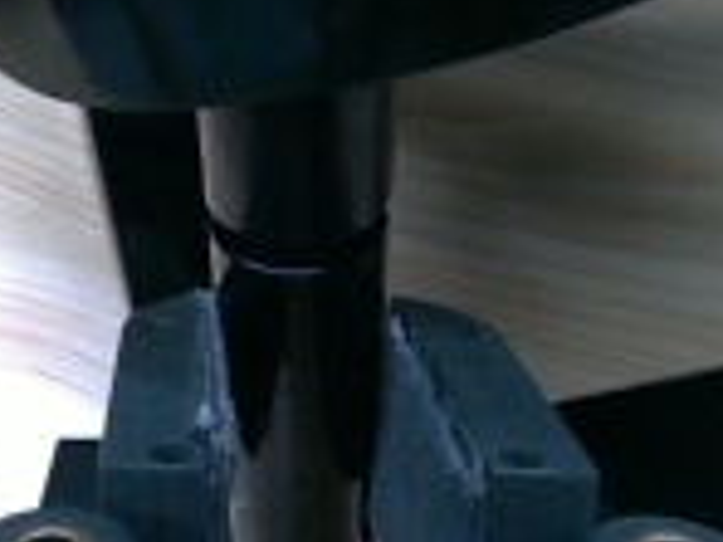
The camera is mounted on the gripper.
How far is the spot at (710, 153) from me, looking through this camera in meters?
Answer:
0.242 m, roughly.
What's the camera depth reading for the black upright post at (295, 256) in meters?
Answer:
The camera is 0.089 m from the black upright post at (295, 256).
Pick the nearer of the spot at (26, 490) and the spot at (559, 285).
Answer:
The spot at (26, 490).
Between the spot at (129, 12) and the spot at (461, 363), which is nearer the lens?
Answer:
Looks like the spot at (129, 12).
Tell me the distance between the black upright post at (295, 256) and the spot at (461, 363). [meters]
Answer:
~0.017 m
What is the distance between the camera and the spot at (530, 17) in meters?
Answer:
The depth is 0.071 m.
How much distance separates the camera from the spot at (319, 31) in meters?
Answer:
It's roughly 0.069 m from the lens.
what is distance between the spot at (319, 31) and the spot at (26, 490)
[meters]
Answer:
Estimated: 0.119 m.
